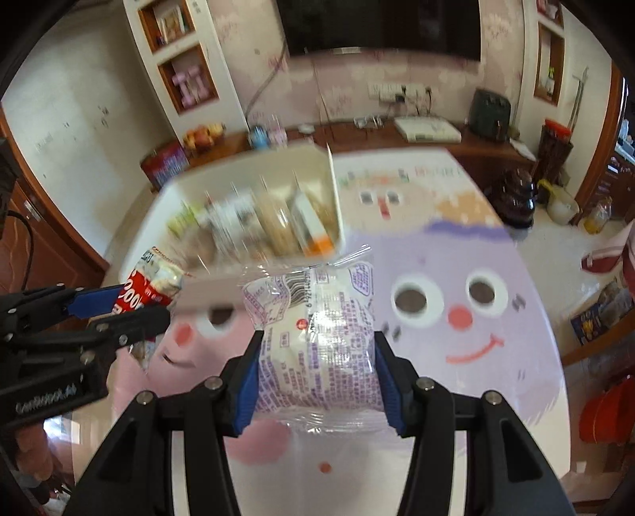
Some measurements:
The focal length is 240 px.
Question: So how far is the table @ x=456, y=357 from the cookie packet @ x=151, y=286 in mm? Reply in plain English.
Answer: It's about 289 mm.

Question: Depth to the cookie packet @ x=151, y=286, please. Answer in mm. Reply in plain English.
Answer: It's roughly 125 mm from the lens.

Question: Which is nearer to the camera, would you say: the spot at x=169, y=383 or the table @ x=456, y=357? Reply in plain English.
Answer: The table @ x=456, y=357 is closest.

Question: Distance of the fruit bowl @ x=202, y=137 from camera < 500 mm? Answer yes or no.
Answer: no

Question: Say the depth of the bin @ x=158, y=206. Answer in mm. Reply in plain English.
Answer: Somewhere near 357 mm.

